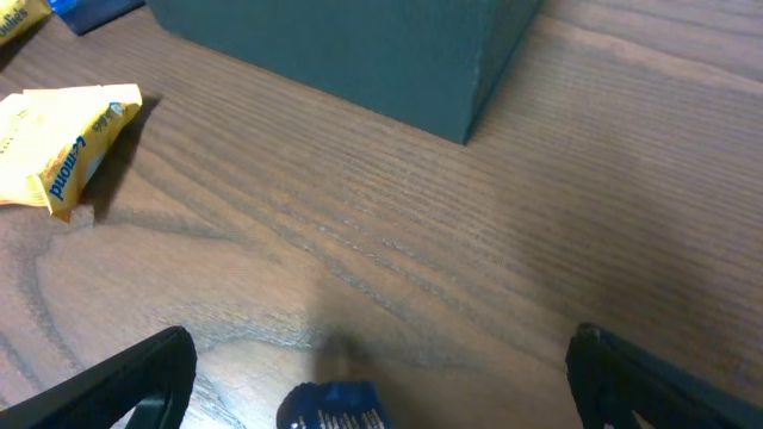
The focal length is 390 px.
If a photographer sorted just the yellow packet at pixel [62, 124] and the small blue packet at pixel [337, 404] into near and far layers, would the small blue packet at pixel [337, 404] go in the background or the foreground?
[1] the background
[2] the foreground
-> 2
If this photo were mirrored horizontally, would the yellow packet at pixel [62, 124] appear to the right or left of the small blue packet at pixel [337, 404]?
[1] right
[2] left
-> 1
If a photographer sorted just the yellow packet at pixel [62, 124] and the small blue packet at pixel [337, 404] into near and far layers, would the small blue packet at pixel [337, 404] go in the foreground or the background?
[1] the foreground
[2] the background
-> 1
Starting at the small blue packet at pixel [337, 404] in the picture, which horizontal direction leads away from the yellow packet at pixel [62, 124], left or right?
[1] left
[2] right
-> 2
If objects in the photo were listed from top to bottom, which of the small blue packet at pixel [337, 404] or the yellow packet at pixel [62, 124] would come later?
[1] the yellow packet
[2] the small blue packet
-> 2
